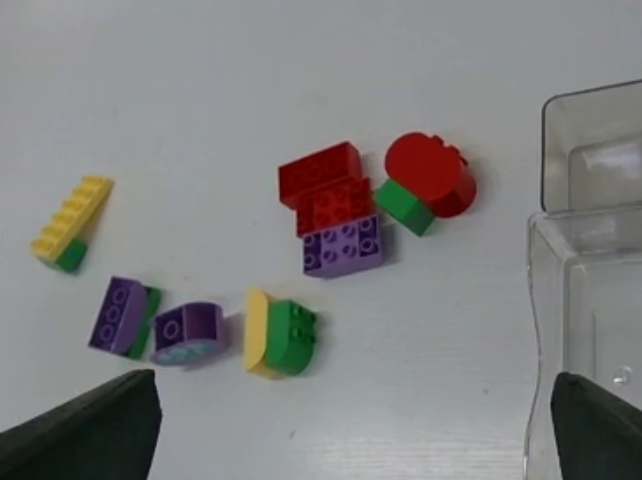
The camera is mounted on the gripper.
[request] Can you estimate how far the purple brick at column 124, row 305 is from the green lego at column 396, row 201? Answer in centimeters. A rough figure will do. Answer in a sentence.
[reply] In the real scene, the green lego at column 396, row 201 and the purple brick at column 124, row 305 are separated by 25 centimeters, point to point.
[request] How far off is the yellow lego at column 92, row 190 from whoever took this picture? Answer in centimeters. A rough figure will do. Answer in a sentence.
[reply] Looking through the camera, the yellow lego at column 92, row 190 is about 65 centimeters away.
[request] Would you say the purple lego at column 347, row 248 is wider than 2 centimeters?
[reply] Yes
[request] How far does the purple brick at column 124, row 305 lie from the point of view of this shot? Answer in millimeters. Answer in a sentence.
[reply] Measured from the camera, the purple brick at column 124, row 305 is 568 millimeters away.
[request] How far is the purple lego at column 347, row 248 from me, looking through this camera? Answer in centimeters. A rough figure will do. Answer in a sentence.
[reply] The z-distance from the camera to the purple lego at column 347, row 248 is 49 centimeters.
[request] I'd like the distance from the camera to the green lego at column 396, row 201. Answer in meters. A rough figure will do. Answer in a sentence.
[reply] The camera is separated from the green lego at column 396, row 201 by 0.47 meters.
